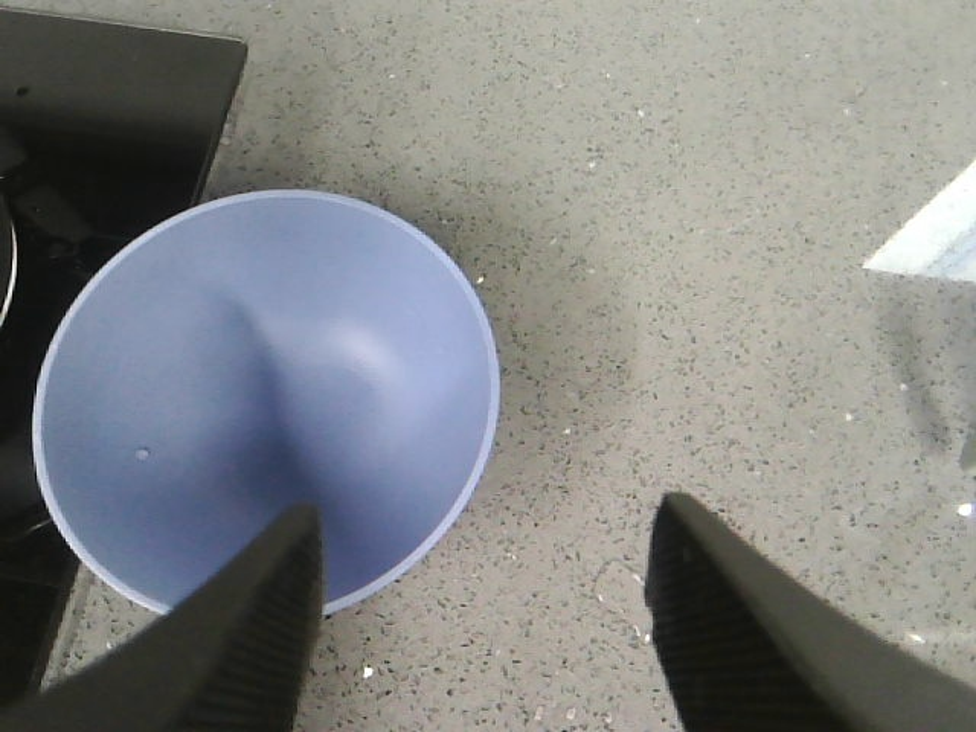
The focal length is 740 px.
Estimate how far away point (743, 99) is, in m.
0.386
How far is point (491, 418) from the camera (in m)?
0.243
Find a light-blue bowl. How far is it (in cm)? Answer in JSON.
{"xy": [229, 414], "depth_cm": 30.5}
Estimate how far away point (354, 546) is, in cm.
26.1
